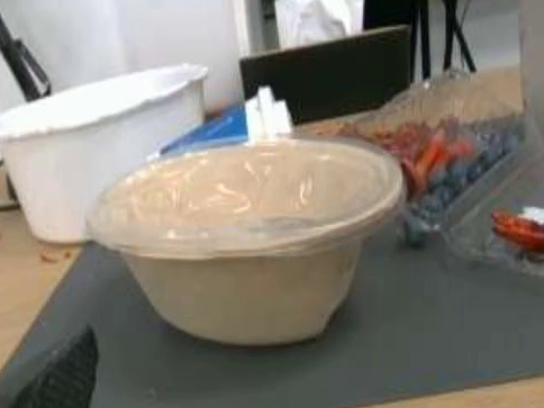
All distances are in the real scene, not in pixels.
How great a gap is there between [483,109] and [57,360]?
513 millimetres

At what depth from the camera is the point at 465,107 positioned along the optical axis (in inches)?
21.14

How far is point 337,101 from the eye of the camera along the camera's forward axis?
2.530 feet

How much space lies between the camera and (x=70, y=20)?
0.857 meters

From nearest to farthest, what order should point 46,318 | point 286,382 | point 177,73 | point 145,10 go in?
1. point 286,382
2. point 46,318
3. point 177,73
4. point 145,10

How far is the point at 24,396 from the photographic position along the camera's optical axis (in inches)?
3.56

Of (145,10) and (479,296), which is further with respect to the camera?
(145,10)

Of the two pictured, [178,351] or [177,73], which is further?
[177,73]

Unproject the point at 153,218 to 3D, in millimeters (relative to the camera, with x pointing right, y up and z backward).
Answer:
(-82, -8, -384)

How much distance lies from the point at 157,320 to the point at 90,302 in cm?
7.6

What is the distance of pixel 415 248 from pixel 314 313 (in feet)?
0.409

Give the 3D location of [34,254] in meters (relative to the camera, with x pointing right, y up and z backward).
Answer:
(-0.233, -0.038, -0.536)

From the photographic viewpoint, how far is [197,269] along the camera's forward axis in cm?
29.4

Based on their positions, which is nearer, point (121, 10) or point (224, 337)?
point (224, 337)

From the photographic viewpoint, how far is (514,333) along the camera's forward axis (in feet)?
0.973

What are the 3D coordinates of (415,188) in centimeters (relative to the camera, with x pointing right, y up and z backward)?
(12.5, 0.9, -47.9)

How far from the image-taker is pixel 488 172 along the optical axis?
426mm

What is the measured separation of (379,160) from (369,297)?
67 mm

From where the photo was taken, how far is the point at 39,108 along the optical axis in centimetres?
64.2

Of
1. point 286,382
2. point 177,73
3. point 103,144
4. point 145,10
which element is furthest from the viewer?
point 145,10

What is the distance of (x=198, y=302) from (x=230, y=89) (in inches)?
22.01

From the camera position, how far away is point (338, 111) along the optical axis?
2.542ft

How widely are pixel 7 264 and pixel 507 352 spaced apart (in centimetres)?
45.2
